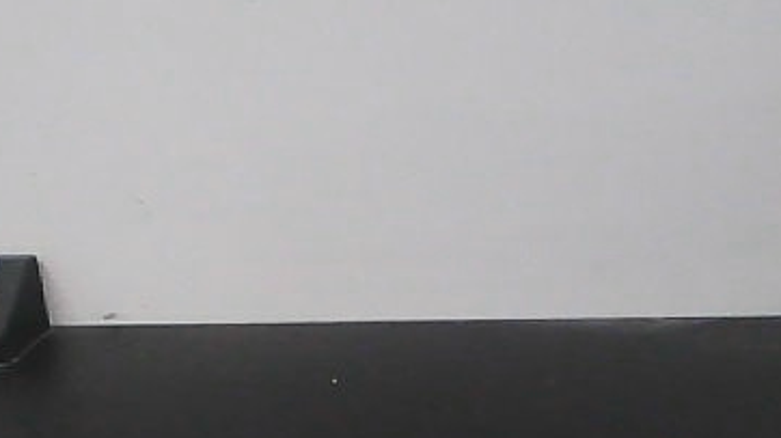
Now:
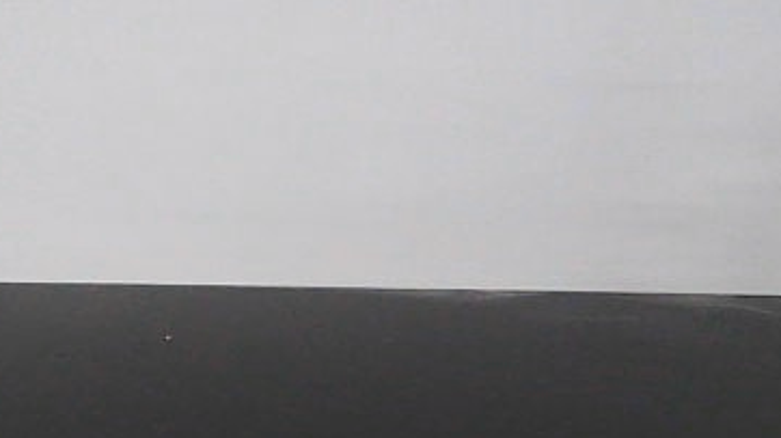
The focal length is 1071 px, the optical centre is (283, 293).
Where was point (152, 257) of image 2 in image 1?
[316, 296]
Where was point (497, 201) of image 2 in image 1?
[662, 228]
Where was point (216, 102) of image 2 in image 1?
[373, 146]
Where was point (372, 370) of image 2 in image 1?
[537, 413]
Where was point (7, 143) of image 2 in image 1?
[177, 194]
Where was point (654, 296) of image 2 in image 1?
out of view
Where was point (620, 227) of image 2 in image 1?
out of view
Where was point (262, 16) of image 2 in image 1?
[415, 61]
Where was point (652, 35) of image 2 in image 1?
out of view
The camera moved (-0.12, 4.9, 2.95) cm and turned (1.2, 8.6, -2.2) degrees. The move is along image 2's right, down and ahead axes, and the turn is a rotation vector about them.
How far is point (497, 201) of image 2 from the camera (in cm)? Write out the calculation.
In image 1: (662, 228)
Lens distortion: small
Corrected for the turn = (662, 228) rotated by (-1.2, -8.6, 2.2) degrees = (490, 264)
Shift in y = 264 - 201 = 63 px
Pixels from centre = 264 - 293 = -29 px
Depth = (focal length · move down - pixels from centre · move ahead) / shift = (1071 · 4.9 - (-29) · 2.95) / 63 = (5247.9 - (-85.55)) / 63 = 5333.45 / 63 = 84.7 cm
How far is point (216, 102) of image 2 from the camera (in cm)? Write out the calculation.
In image 1: (373, 146)
Lens distortion: small
Corrected for the turn = (373, 146) rotated by (-1.2, -8.6, 2.2) degrees = (217, 170)
Shift in y = 170 - 102 = 68 px
Pixels from centre = 170 - 293 = -123 px
Depth = (focal length · move down - pixels from centre · move ahead) / shift = (1071 · 4.9 - (-123) · 2.95) / 68 = (5247.9 - (-362.85)) / 68 = 5610.75 / 68 = 82.5 cm
